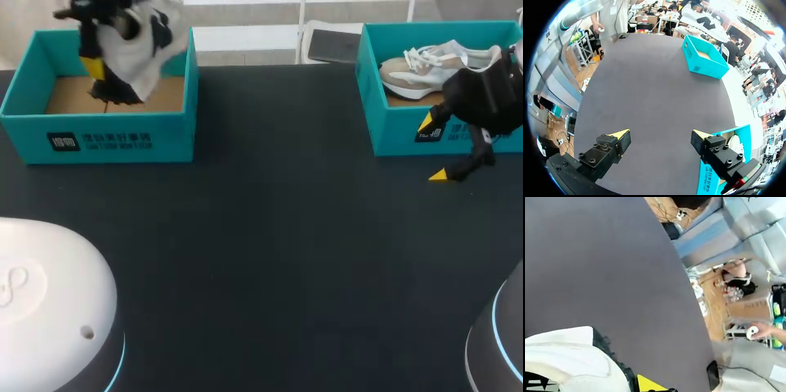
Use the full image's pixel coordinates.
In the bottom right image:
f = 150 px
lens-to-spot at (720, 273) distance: 85.7 inches.
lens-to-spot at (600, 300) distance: 17.3 inches.
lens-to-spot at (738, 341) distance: 28.8 inches.
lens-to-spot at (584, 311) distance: 16.0 inches.
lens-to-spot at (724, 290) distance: 81.9 inches.
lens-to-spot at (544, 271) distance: 14.4 inches.
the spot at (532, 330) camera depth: 12.2 inches.
